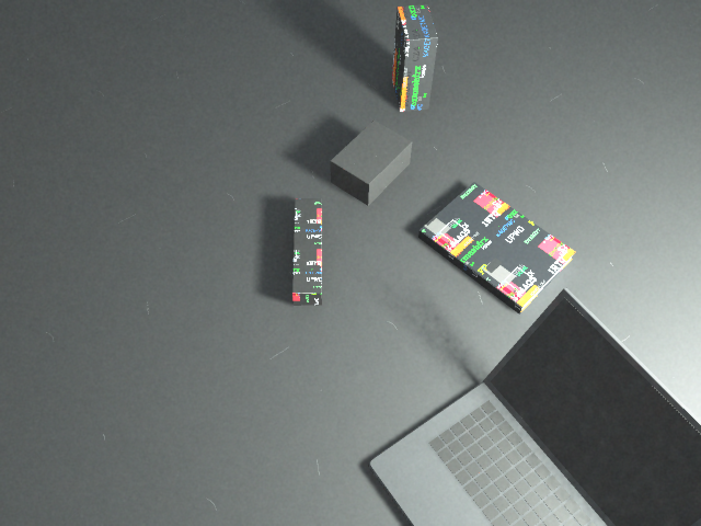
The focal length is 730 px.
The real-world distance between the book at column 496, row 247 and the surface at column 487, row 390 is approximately 25.1 cm.
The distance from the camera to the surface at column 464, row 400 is 106.0 cm.
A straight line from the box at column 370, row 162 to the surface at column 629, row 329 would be 49.8 cm long.
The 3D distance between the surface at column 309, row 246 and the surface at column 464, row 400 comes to 34.5 cm.
